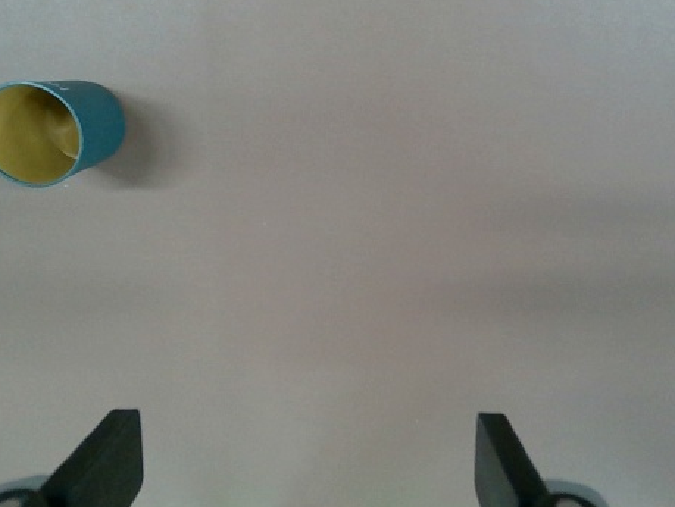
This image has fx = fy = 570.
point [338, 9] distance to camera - 48.3 cm
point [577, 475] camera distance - 62.6 cm
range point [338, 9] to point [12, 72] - 30.3 cm
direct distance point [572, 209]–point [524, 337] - 13.8 cm
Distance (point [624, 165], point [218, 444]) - 50.3 cm
